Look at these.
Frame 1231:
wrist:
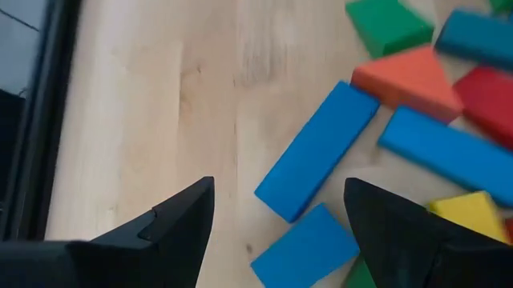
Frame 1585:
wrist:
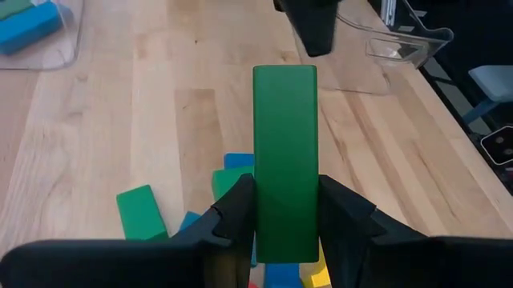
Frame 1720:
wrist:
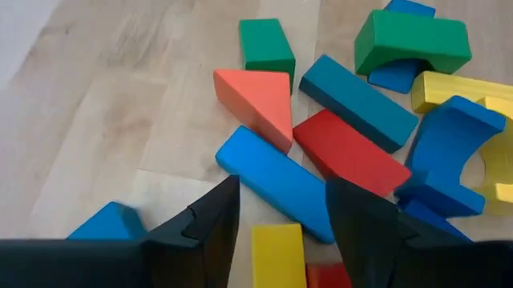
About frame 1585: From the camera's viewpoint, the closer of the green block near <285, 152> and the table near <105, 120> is the green block.
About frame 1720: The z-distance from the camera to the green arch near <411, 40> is 0.156 meters.
